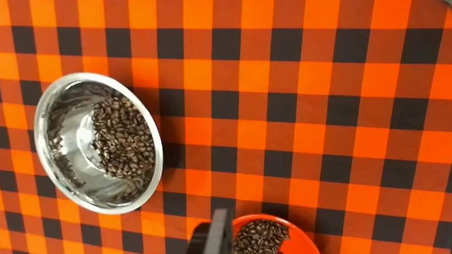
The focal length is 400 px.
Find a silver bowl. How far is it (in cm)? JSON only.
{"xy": [82, 140], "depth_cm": 61.2}
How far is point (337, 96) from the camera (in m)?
0.517
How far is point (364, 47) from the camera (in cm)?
49.1
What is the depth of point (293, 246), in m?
0.604
